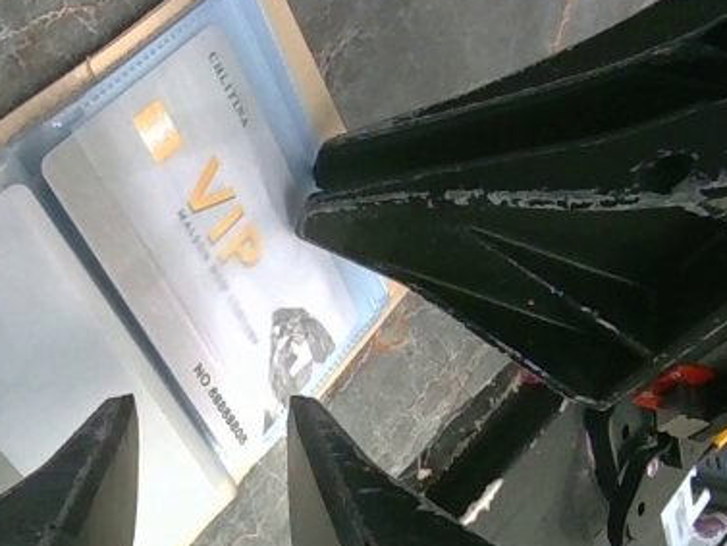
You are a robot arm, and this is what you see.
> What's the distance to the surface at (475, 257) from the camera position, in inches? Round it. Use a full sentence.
The surface at (475, 257) appears at a camera distance of 7 inches.
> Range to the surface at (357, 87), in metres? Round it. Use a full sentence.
Seen from the camera, the surface at (357, 87) lies at a depth of 0.23 metres.
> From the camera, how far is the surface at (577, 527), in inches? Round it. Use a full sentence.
The surface at (577, 527) sits 13 inches from the camera.
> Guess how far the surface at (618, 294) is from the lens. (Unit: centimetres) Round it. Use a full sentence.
Relative to the camera, the surface at (618, 294) sits at a depth of 18 centimetres.
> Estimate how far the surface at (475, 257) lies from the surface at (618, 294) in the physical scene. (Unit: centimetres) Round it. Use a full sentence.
In the real scene, the surface at (618, 294) and the surface at (475, 257) are separated by 3 centimetres, point to point.
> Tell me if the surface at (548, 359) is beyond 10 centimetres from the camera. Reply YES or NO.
YES
